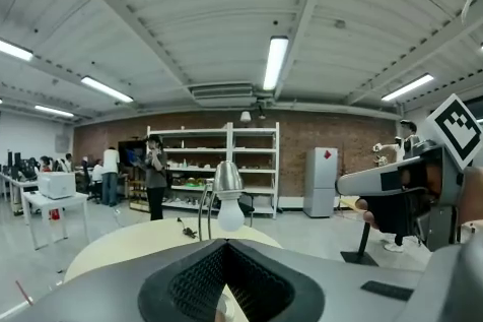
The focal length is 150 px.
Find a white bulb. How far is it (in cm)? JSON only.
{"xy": [229, 217], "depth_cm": 26.2}
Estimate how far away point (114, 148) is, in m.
3.54
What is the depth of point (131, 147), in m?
3.79
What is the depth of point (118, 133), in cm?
419.3
